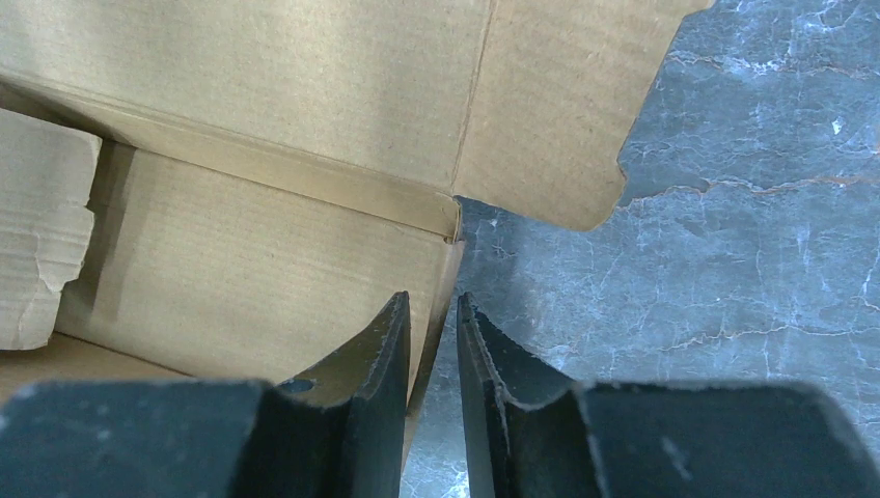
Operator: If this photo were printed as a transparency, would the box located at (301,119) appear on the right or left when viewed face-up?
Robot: left
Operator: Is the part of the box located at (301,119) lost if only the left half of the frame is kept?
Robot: no
